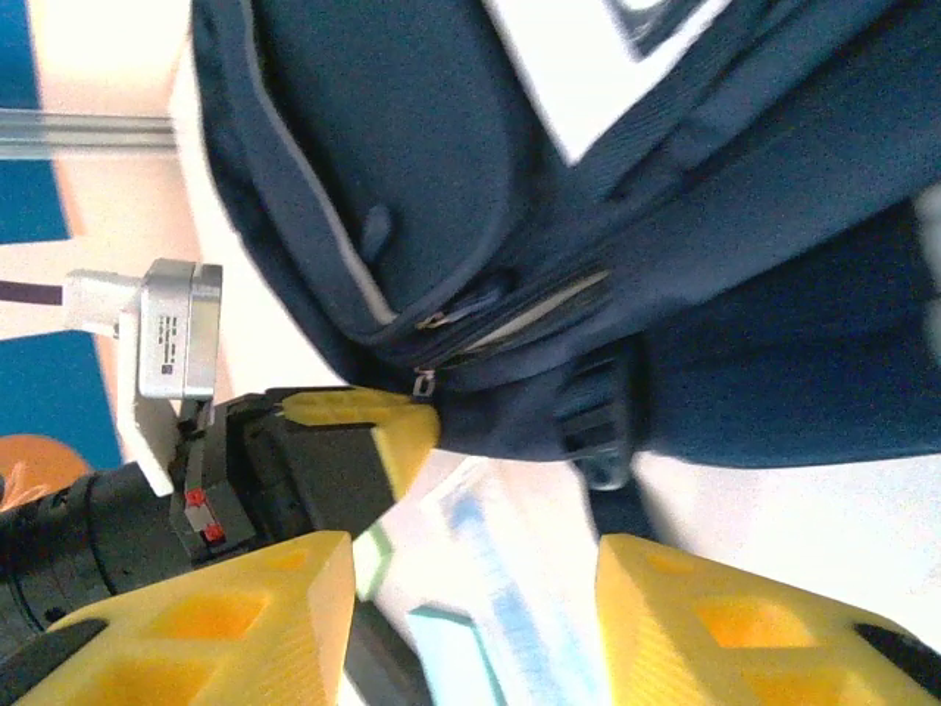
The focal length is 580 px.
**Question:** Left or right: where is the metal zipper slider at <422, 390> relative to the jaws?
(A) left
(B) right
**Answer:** (A) left

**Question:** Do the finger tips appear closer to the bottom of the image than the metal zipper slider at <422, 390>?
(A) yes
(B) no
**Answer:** (A) yes

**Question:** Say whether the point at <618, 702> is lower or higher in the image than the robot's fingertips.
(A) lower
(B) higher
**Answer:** (A) lower

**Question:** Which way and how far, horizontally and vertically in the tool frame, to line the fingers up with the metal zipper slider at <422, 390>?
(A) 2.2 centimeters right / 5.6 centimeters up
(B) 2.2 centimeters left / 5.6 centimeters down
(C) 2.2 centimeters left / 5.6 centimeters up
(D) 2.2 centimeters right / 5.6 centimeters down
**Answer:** (B) 2.2 centimeters left / 5.6 centimeters down

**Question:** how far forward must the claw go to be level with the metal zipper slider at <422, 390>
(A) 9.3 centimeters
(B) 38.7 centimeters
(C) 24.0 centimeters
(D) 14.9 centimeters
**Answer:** (D) 14.9 centimeters

